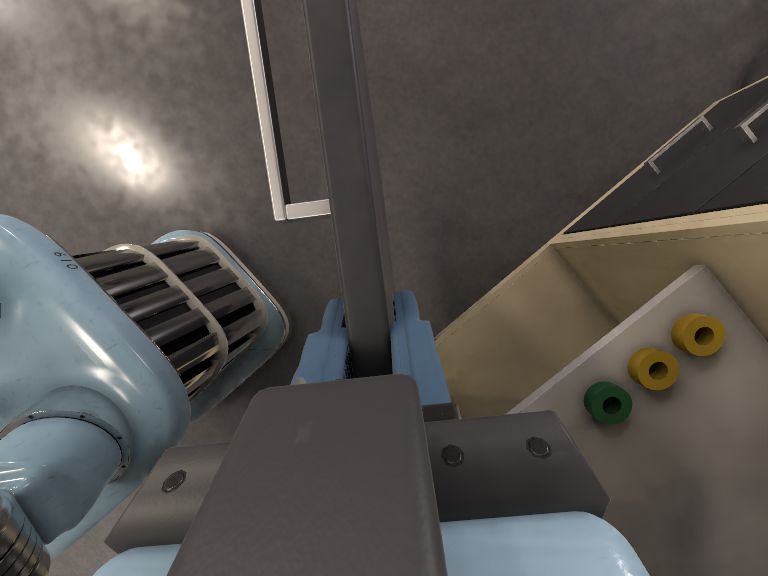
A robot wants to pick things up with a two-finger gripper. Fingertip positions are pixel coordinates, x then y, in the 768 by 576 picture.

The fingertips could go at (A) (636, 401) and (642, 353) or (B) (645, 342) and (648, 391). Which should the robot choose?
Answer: B

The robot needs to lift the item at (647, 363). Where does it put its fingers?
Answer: [[636, 390], [661, 343]]

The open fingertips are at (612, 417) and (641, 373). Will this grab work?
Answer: No

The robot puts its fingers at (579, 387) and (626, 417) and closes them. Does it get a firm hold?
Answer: Yes

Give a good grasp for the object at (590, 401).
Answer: [[588, 421], [621, 379]]

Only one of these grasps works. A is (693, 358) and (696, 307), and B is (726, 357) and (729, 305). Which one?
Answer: A

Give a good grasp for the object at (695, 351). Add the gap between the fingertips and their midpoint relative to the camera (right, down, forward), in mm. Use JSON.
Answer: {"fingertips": [[684, 359], [702, 307]], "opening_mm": 82, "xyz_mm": [466, 68, 441]}

